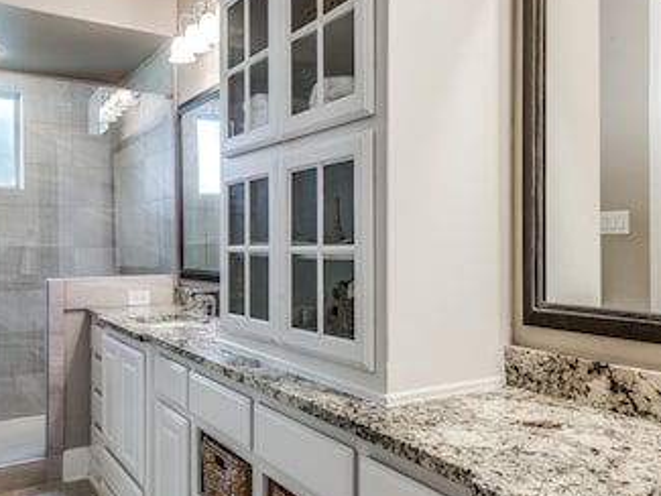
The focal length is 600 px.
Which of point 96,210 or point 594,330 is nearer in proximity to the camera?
point 594,330

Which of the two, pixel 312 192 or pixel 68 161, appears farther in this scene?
pixel 68 161

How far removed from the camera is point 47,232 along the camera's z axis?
3708mm

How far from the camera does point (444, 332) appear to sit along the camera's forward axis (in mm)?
1449

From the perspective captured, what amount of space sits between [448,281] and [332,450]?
0.48 metres

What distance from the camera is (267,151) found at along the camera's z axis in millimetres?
1798

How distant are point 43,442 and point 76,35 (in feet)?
7.21

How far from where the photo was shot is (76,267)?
3730mm

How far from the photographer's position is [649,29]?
1319 millimetres

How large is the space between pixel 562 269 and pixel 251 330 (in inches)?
35.9

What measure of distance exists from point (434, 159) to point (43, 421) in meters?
2.69

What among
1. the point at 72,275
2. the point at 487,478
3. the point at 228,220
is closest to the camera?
the point at 487,478

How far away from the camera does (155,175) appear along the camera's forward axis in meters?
3.53

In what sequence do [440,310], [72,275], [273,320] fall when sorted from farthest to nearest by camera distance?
1. [72,275]
2. [273,320]
3. [440,310]

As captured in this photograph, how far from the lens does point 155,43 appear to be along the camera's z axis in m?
3.39

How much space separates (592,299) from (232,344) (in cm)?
110

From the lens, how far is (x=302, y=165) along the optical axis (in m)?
1.63

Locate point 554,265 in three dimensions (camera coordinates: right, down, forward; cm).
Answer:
(54, 4, 150)

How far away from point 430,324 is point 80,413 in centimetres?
238

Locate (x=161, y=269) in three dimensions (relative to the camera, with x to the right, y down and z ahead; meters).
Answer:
(-0.97, 0.12, 3.40)

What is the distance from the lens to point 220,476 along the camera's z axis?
1.72 m

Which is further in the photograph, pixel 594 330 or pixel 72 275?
pixel 72 275

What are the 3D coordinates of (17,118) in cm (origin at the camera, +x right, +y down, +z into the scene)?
(-195, -80, 362)
